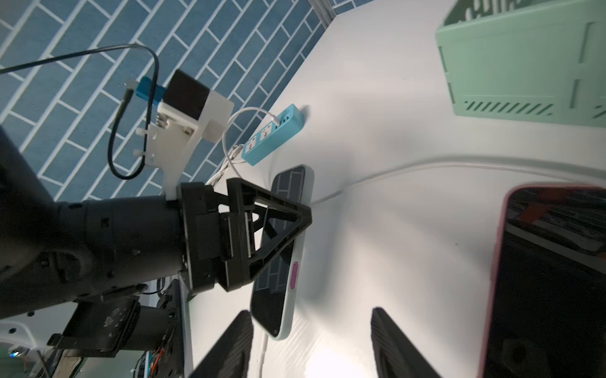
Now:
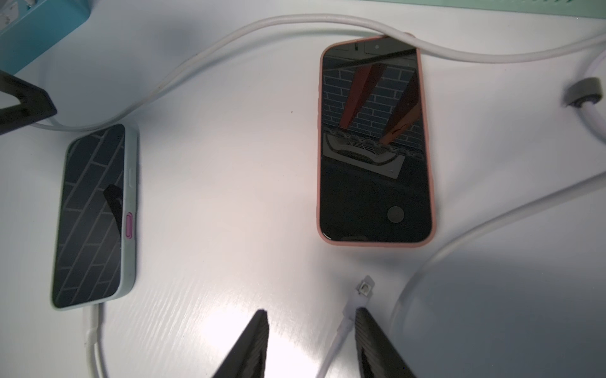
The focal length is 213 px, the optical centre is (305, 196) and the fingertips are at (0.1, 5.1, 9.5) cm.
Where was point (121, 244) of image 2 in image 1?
[287, 295]
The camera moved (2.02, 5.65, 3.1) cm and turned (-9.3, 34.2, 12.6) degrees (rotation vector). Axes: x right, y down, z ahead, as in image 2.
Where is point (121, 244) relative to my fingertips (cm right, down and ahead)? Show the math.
Match in image 1: (287, 295)
Lens distortion: small, but non-square pixels can throw off triangulation
Depth ≈ 17.3 cm
Right of the camera ≈ -15.1 cm
Down from the camera ≈ 3.7 cm
Offset = (right, down, depth) - fingertips = (-15.1, 3.7, 17.3) - (0.1, 5.1, 9.5) = (-15.2, -1.4, 7.8) cm
Between the fingers? no
